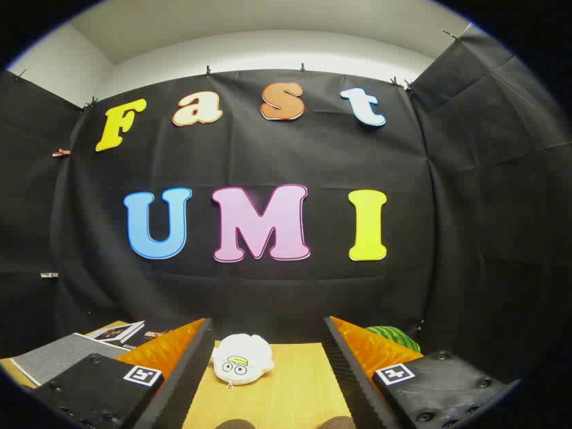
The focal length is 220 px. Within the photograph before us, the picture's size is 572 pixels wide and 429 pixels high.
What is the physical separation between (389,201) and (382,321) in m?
0.574

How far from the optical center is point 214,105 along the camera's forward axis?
868mm

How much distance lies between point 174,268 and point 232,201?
0.374 meters

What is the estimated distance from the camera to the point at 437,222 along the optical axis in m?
0.833

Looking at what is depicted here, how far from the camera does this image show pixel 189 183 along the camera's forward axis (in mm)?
814

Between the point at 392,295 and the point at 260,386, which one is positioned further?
the point at 392,295

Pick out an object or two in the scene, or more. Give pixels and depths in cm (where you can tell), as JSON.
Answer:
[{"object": "booklet", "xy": [118, 330]}, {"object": "white plush toy", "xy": [241, 361], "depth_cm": 39.6}, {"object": "wooden table", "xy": [293, 391], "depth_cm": 35.6}]

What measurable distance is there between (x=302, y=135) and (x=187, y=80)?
716 millimetres

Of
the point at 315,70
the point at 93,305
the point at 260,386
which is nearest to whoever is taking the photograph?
the point at 260,386

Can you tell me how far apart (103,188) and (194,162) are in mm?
478

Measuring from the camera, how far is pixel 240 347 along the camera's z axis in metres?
0.434

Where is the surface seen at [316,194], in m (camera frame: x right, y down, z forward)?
(0.113, -0.087, 0.832)

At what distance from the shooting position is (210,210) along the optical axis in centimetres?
80.5

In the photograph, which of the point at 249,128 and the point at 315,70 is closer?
the point at 249,128

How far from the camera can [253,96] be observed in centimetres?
88.0

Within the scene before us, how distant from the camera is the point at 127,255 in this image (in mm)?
750

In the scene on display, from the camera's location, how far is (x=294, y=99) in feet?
2.930

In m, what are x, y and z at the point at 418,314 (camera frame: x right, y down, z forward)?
(0.609, 0.500, 0.788)
